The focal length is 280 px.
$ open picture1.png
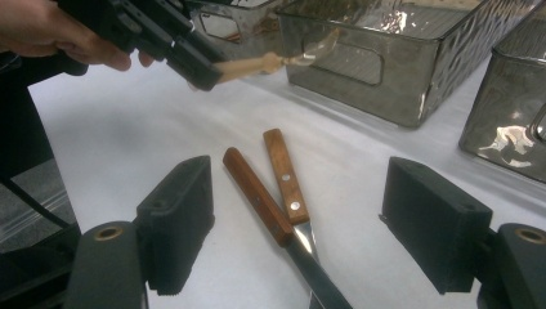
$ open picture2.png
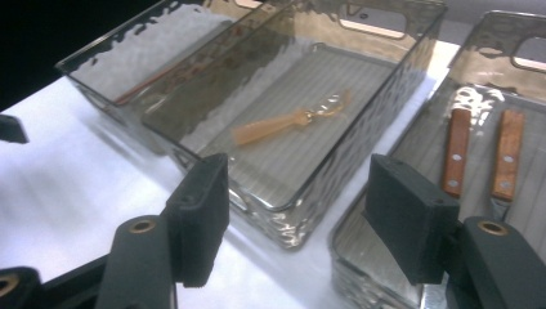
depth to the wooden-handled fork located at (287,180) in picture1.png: 19.9 cm
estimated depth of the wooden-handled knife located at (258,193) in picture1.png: 19.1 cm
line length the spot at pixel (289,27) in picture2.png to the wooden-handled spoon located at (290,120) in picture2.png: 12.4 cm
